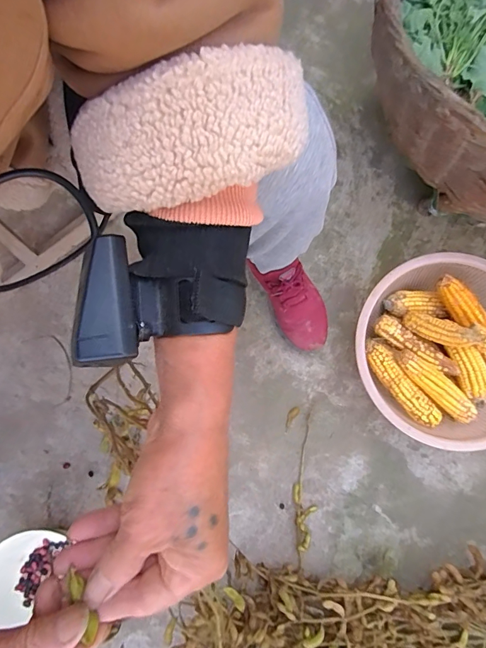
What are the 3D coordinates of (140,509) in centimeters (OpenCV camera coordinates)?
(-5.0, 8.9, 20.1)

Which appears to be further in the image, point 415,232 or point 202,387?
point 415,232

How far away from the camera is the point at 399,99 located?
0.517 meters

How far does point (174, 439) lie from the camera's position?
0.204 m

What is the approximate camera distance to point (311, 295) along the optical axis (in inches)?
25.75

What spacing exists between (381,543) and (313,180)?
610 millimetres

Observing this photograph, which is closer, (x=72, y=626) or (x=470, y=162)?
(x=72, y=626)

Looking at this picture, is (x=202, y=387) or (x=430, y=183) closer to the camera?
(x=202, y=387)

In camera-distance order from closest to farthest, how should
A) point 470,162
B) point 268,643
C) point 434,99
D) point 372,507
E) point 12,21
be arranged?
1. point 12,21
2. point 434,99
3. point 470,162
4. point 268,643
5. point 372,507

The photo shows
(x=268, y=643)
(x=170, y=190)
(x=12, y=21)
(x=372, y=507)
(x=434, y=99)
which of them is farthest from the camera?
(x=372, y=507)

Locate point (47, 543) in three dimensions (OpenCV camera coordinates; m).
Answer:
(-0.318, 0.354, 0.669)

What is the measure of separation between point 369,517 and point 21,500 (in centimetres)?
57.3

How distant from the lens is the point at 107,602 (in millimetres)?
217

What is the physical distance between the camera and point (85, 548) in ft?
0.760

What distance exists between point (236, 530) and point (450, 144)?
2.121ft

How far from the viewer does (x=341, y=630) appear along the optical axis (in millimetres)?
602

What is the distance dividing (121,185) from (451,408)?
591 millimetres

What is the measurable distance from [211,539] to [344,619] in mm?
510

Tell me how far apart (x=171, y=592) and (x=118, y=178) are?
0.674 feet

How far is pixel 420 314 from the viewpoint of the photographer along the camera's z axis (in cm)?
63.6

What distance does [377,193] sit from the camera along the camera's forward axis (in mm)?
730

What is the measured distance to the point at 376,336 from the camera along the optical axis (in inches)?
25.70

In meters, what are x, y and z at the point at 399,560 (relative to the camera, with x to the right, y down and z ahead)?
(0.247, 0.371, 0.664)
